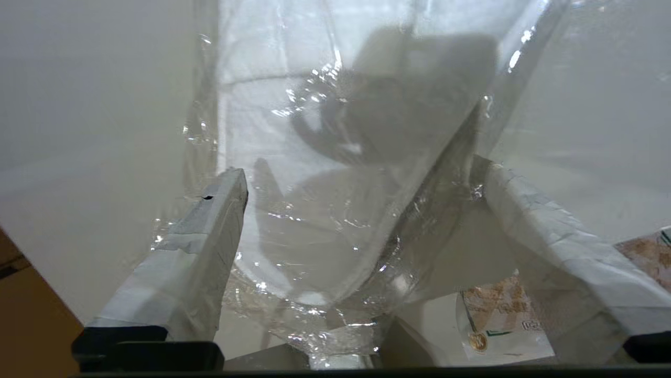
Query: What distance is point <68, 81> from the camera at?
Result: 0.247 m.
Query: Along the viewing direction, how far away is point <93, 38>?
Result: 0.224 m.
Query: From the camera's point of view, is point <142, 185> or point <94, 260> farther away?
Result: Point <94, 260>.
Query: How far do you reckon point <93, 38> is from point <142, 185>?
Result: 0.102 m.
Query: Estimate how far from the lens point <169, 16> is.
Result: 0.198 m.
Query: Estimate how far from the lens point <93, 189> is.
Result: 0.280 m.
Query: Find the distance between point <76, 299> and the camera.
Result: 0.346 m.
